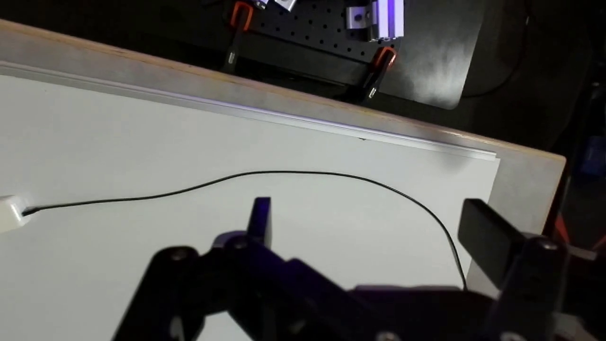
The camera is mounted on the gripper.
How distant is pixel [473, 254] from the white board near [142, 142]?
Options: 50.9 cm | 84.1 cm
50.9 cm
Calculate the distance from pixel [439, 132] to pixel [439, 326].
Options: 61.8 cm | 132.2 cm
61.8 cm
What is the distance between the camera and pixel [473, 254]?
Options: 14.8 cm | 61.2 cm | 124.4 cm | 30.1 cm
14.8 cm
does pixel [439, 326] sit further than 3.8 cm away from the lens
Options: Yes | No
Yes
is pixel [388, 293] behind the white board near [142, 142] depth-wise
Options: Yes | No
No
the camera and pixel [63, 260] more than 20 cm apart?
Options: Yes | No
Yes
Are the camera and pixel [140, 53] separated by more than 100 cm?
Options: No | Yes
No
